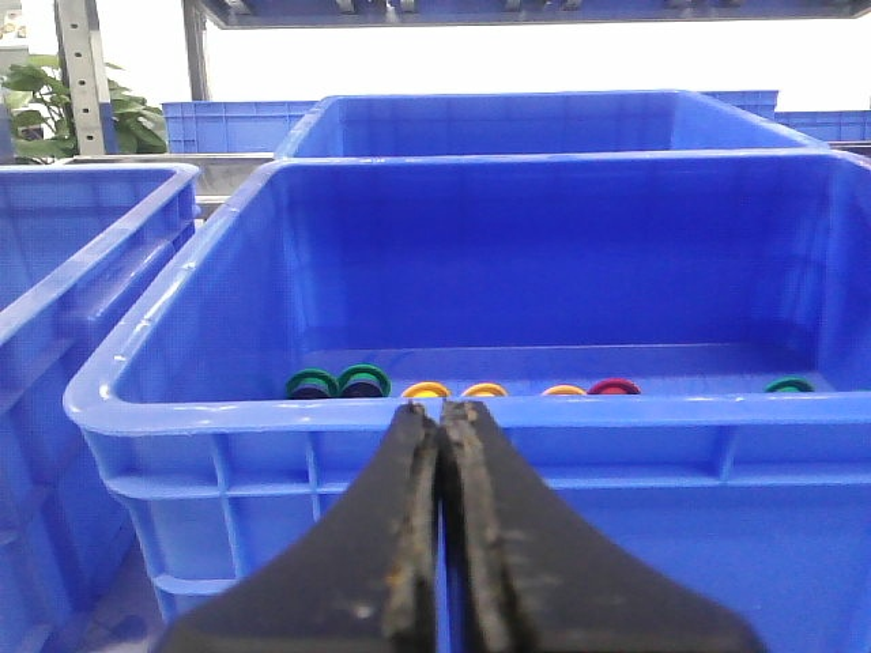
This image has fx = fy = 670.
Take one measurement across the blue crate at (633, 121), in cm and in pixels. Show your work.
Real span ≈ 42.5 cm
Edge pixels: (294, 128), (760, 119)
Span in pixels = sqrt((760 - 294)^2 + (128 - 119)^2) = 466 px
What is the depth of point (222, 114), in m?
1.28
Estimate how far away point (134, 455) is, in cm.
21.2
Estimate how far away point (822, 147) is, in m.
0.50
